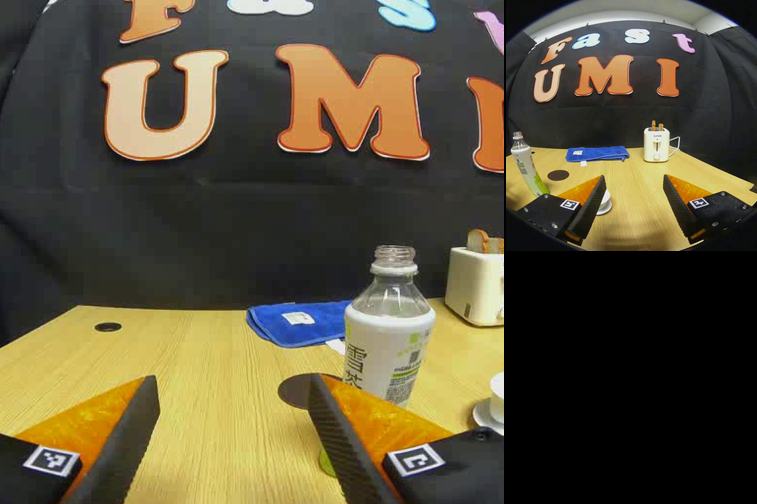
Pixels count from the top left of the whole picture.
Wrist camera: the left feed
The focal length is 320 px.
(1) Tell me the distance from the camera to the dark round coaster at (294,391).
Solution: Approx. 37.2 cm
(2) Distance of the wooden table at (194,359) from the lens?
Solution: Approx. 46.3 cm
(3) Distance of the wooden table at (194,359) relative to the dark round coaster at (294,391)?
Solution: Approx. 17.3 cm
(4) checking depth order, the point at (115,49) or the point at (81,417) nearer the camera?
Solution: The point at (81,417)
